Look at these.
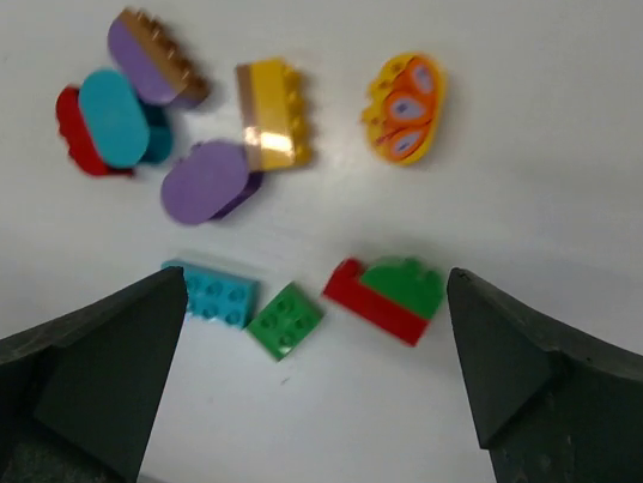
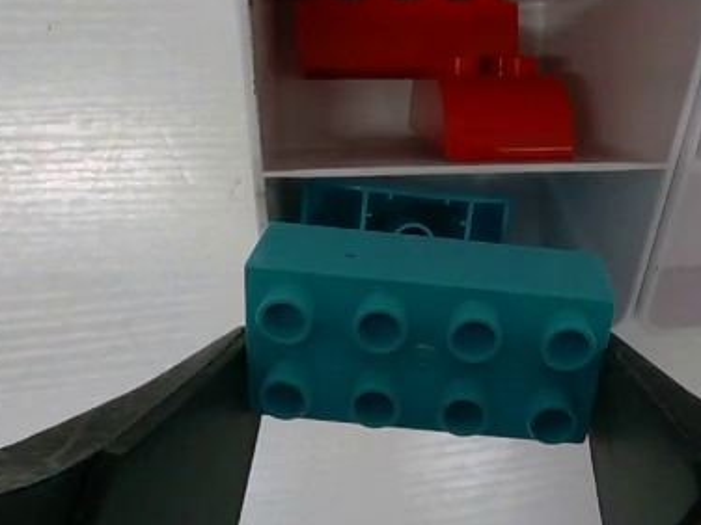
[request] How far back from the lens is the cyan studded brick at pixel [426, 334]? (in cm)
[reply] Roughly 12.6 centimetres
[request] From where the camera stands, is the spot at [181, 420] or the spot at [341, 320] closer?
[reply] The spot at [181, 420]
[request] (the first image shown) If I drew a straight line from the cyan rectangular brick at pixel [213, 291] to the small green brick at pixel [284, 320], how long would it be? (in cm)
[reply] Roughly 5.0 centimetres
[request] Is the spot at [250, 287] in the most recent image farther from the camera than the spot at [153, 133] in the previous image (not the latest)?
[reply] No
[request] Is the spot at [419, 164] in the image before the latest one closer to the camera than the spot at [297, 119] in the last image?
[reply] No
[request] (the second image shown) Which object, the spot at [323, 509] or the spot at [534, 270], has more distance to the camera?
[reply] The spot at [323, 509]
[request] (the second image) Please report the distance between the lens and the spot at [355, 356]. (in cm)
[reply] Roughly 12.9 centimetres
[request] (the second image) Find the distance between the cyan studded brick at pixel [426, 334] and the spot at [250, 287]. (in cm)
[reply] Roughly 3.1 centimetres
